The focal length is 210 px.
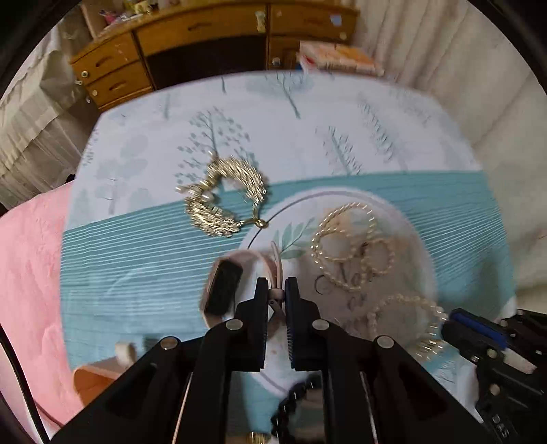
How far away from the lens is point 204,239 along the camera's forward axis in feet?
0.567

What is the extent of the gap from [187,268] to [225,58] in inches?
34.09

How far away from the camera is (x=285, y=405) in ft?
0.412

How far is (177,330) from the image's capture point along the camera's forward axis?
14.8cm

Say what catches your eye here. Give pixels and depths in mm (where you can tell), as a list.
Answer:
- smartwatch (224, 287): 155 mm
- gold leaf hair comb (222, 198): 185 mm
- looped pearl necklace (352, 249)

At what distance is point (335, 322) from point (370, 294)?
1.56 inches

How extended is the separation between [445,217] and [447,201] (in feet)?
0.089

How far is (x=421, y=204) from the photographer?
0.632ft

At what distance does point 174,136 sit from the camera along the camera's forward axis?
20.7 centimetres

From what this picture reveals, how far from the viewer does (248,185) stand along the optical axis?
0.618ft

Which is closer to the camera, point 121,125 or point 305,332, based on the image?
point 305,332

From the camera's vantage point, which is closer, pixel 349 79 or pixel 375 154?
pixel 375 154

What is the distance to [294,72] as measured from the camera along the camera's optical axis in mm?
253

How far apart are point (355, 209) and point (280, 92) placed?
18.3 cm

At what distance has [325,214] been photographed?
0.602ft

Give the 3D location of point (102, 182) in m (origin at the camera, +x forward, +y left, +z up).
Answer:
(0.189, 0.207, 0.061)

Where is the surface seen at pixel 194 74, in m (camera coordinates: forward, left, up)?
(0.691, 0.347, 0.695)

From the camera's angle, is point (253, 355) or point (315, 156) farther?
point (315, 156)
